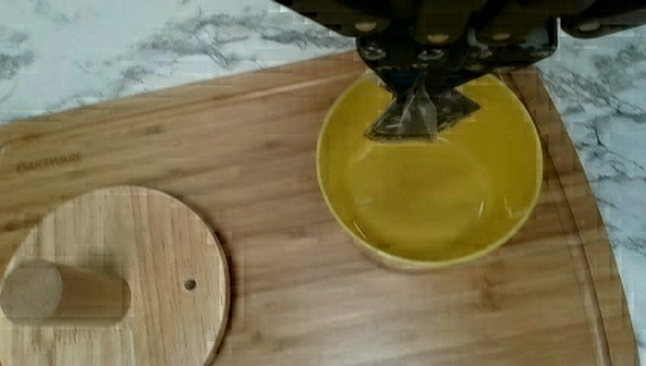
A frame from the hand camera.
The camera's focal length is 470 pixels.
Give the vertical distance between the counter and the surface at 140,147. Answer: roughly 19 millimetres
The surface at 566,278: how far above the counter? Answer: roughly 15 millimetres
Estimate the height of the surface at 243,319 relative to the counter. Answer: roughly 19 millimetres
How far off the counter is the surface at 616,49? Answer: roughly 0 millimetres
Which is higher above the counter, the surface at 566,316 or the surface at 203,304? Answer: the surface at 203,304
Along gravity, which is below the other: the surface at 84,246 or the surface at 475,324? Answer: the surface at 475,324
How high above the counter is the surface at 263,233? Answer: roughly 19 millimetres
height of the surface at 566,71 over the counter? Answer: roughly 0 millimetres
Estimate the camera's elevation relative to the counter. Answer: roughly 319 millimetres
